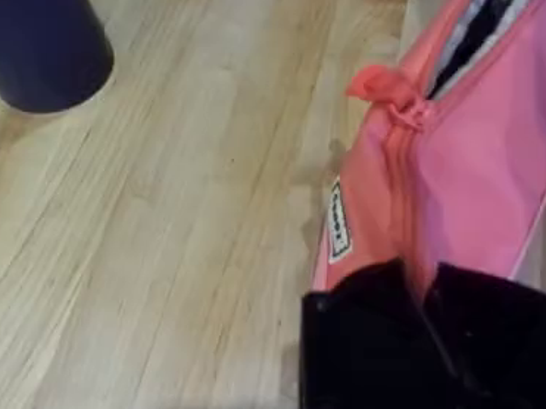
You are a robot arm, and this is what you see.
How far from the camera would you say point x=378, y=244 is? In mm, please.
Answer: 196 millimetres
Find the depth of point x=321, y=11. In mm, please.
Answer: 362 millimetres
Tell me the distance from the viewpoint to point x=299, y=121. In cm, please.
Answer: 32.0 centimetres
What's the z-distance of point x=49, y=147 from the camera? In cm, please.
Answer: 31.8 centimetres
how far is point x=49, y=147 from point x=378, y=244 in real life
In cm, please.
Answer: 21.4 centimetres
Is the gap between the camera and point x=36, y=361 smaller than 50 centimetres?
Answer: yes
